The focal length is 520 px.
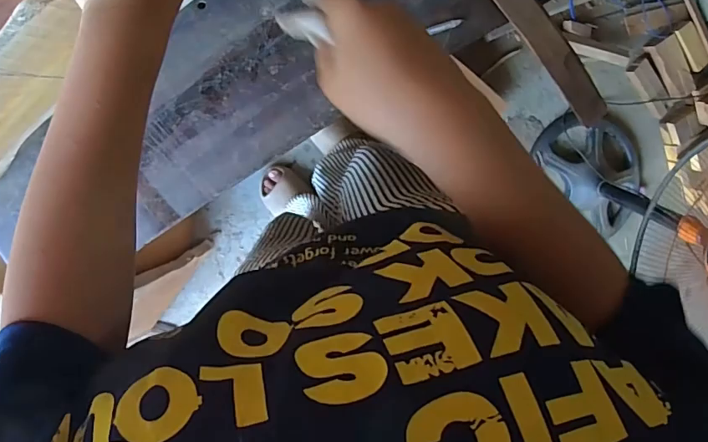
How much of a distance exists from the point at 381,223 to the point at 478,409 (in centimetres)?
24.1

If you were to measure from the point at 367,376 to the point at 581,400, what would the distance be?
0.089 m

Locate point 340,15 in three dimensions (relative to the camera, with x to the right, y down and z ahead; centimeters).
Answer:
(-0.5, -12.2, 28.7)

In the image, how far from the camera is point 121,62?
9.84 inches

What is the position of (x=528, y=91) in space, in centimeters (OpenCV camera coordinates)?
(49.3, -36.3, 134.6)

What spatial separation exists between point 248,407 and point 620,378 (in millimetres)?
162

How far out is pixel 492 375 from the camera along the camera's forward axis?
7.47 inches

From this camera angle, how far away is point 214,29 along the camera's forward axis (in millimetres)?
532

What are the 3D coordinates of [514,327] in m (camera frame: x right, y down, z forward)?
(0.069, 0.044, 0.208)

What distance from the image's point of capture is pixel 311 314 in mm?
245

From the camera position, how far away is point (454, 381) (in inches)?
7.46

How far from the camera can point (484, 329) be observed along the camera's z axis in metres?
0.207

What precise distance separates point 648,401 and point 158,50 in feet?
1.025

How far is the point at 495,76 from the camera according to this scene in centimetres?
129.6

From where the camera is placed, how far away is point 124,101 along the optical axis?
0.837ft

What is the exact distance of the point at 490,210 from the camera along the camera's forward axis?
0.284 meters

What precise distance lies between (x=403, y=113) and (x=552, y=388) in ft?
0.522
